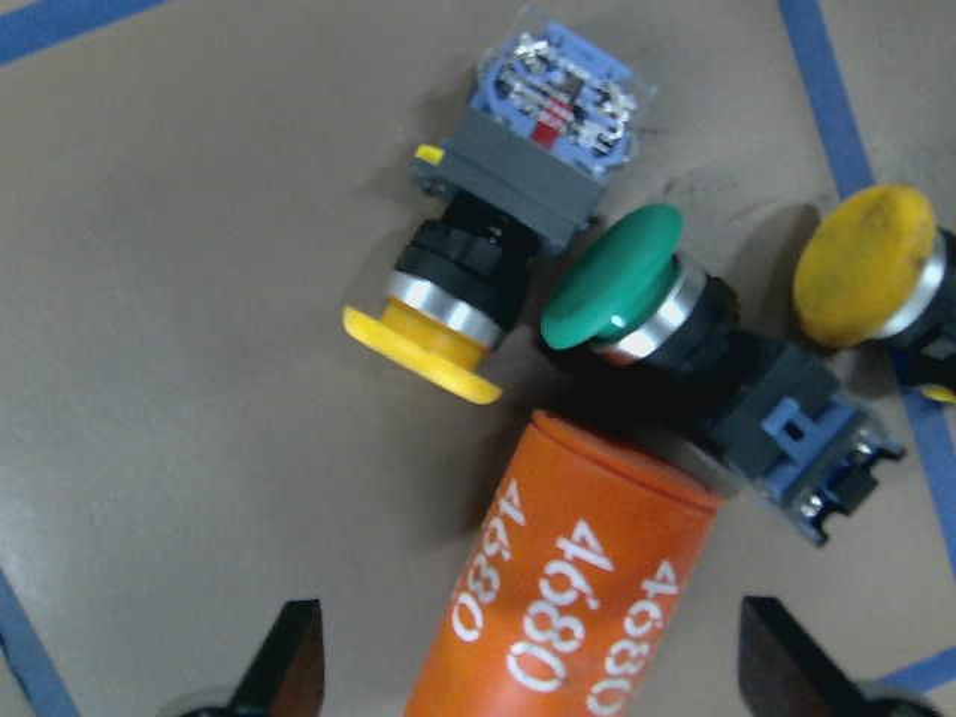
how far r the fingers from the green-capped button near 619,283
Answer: The green-capped button near 619,283 is 0.079 meters away.
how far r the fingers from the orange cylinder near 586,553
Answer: The orange cylinder near 586,553 is 0.032 meters away.
